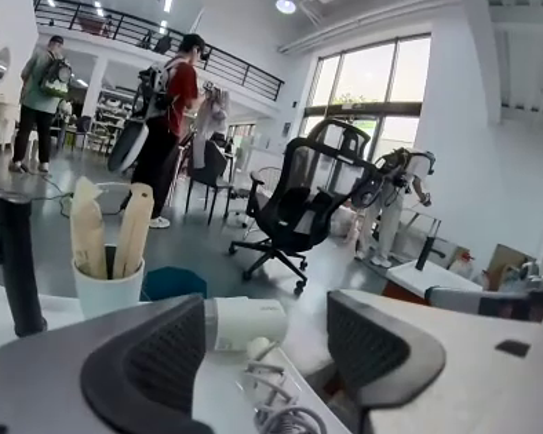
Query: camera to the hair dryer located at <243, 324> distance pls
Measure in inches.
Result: 10.6
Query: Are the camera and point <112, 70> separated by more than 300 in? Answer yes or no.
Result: No
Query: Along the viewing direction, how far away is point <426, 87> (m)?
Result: 2.904
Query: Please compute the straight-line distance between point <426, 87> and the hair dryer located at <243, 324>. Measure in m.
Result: 4.685
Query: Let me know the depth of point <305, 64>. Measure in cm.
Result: 546.1
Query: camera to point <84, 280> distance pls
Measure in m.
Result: 0.161
